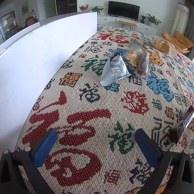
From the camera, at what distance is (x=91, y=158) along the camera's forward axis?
0.294 ft

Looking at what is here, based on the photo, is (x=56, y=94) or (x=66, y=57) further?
(x=66, y=57)

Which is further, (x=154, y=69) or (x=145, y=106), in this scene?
(x=154, y=69)

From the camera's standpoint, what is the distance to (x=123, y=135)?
106mm

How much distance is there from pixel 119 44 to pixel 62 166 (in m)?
0.320

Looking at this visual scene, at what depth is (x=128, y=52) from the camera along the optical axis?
0.193 m

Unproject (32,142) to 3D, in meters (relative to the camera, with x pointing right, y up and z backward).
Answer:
(-0.089, -0.061, -0.093)

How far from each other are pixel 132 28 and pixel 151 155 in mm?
2792

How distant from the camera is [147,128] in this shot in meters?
0.111

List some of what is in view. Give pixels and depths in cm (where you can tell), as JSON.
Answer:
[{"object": "clear-wrapped brown snack", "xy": [143, 63]}, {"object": "grey foil packet", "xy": [114, 69], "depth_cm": 13.5}, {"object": "dark yellow-print packet", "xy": [132, 57], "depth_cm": 18.7}, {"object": "white board", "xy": [27, 59], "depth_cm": 8.9}, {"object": "bagged bread loaf", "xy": [162, 44], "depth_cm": 24.6}, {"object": "patterned cloth", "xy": [131, 97], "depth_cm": 14.0}]

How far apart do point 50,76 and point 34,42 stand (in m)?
0.074

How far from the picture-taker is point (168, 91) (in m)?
0.152

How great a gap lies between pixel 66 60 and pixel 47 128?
0.509 ft

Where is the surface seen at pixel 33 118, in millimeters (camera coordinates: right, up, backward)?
(-98, -31, -113)

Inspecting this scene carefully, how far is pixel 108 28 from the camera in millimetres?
383

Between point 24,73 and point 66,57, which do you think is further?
point 66,57

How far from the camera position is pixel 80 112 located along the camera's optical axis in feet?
0.400

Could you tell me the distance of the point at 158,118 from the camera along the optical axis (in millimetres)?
119
